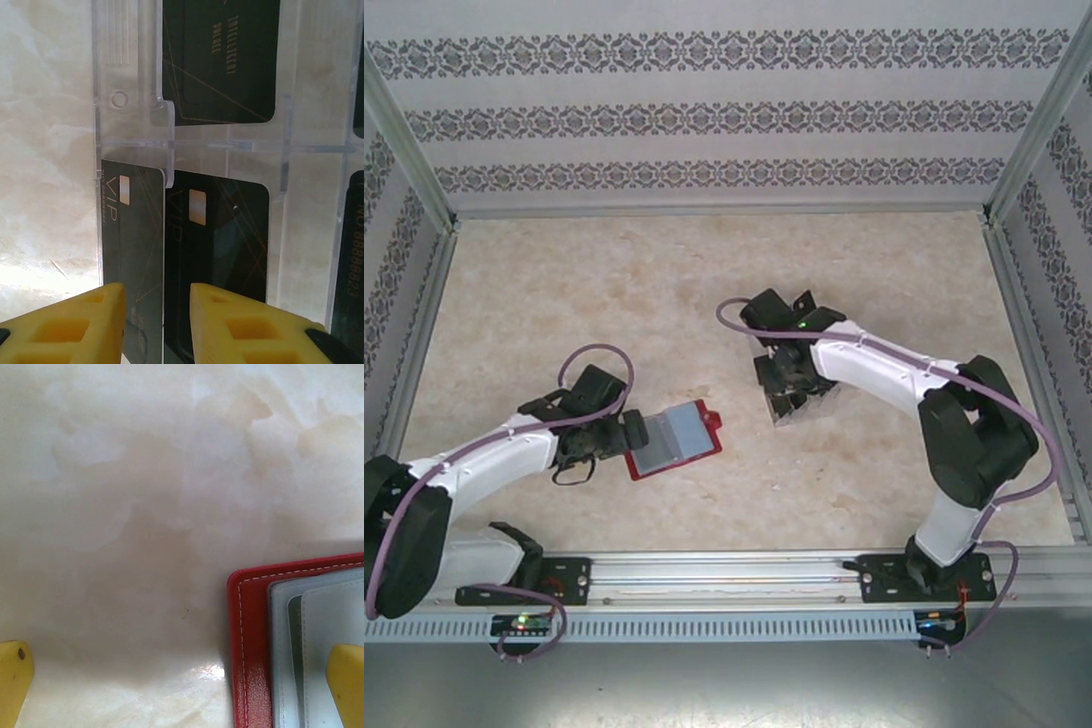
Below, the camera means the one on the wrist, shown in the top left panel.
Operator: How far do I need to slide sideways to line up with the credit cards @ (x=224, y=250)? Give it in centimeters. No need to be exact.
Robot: right by 2 centimeters
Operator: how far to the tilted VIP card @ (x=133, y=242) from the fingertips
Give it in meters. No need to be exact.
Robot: approx. 0.03 meters
